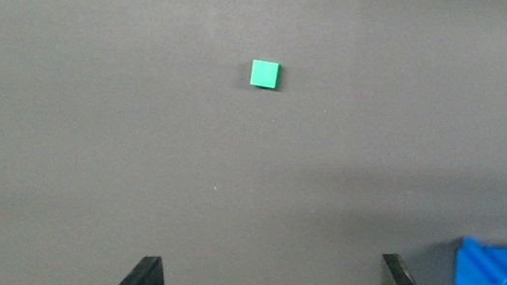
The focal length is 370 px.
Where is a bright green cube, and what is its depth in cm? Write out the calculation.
Position in the image: (265, 72)
Edges: (262, 87), (266, 61)
Span in the image = √((266 - 262)² + (87 - 61)²) = 26 px
Physical span ≈ 3.6 cm
Distance = focal length · physical span / span in the image = 370 · 3.6 / 26 = 51.2 cm
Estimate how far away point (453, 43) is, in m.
0.547
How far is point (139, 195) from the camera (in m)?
0.599
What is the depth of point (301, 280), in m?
0.621
